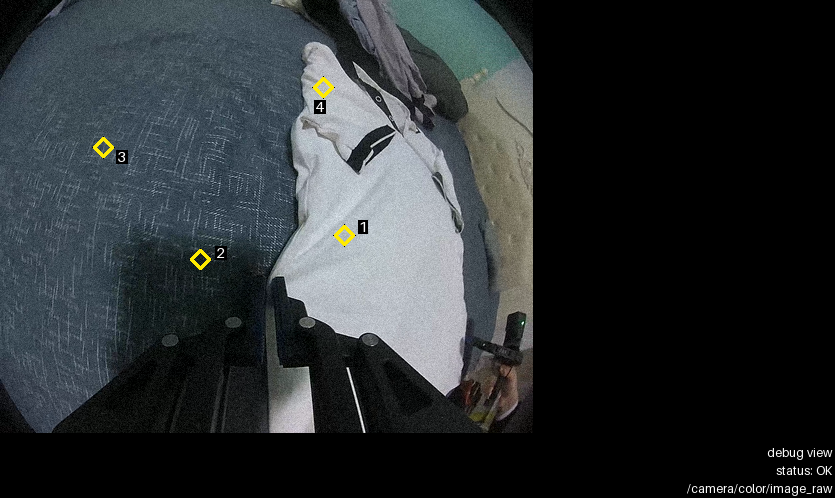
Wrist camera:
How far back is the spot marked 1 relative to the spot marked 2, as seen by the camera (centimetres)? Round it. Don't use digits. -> Three centimetres
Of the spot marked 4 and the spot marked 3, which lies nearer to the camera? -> The spot marked 3
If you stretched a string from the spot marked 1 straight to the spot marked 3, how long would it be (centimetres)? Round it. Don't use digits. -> Nineteen centimetres
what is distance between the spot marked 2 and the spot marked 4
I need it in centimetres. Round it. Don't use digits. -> Twenty-three centimetres
